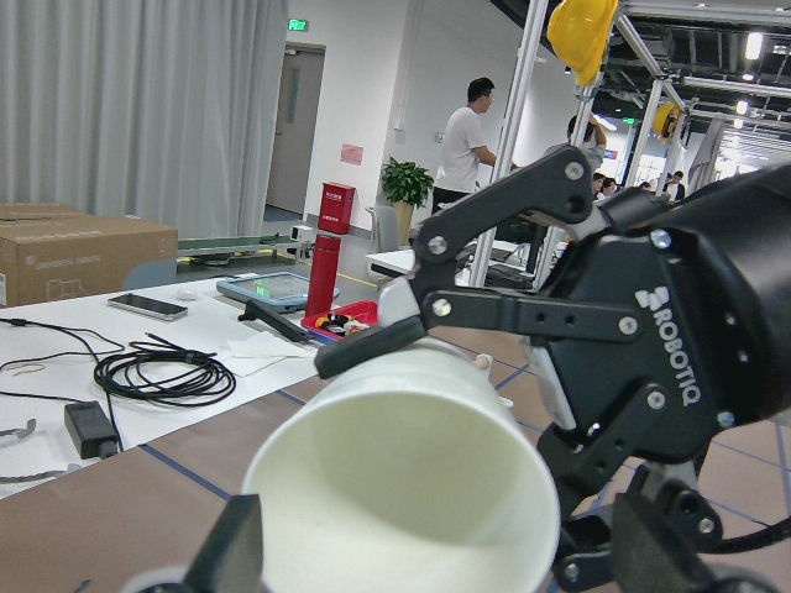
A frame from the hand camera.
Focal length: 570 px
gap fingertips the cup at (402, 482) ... 44 mm
